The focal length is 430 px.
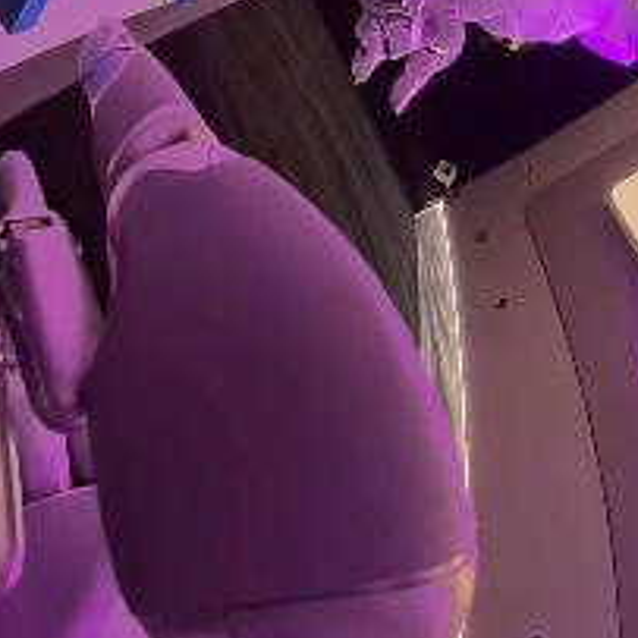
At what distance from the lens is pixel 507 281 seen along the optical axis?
7.491 ft

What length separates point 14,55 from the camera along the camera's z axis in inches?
6.29

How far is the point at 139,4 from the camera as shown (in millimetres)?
262

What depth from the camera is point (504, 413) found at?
1874 mm

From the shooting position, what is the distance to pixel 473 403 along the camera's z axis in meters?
1.984

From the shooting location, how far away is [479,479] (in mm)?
1756
